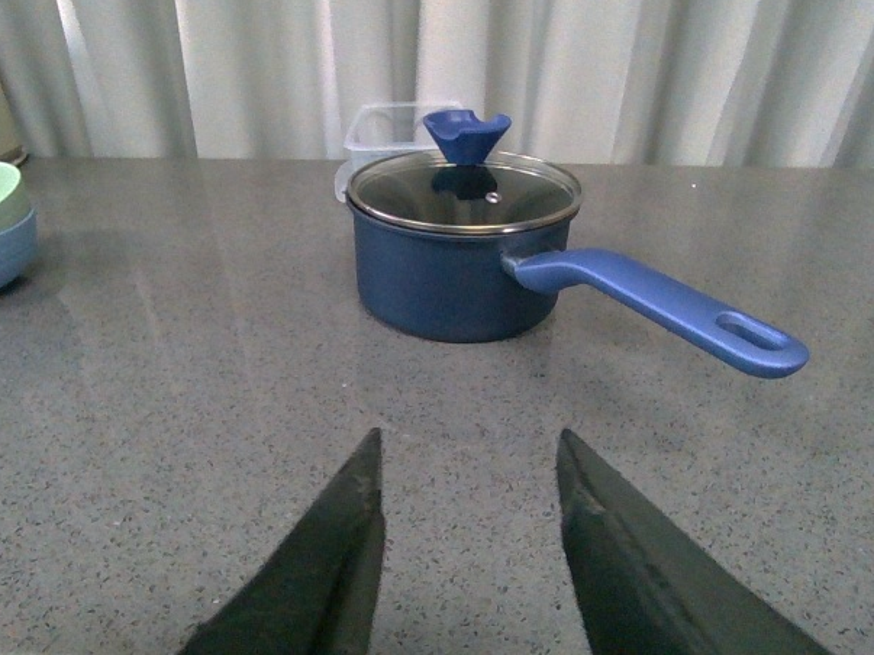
1. For this frame, decide whether the end effector is aligned with the pot at column 461, row 263 to within 4.5cm.
No
2. Would a 60cm advance of the TCP along its approach vector fall short of the pot at column 461, row 263?
No
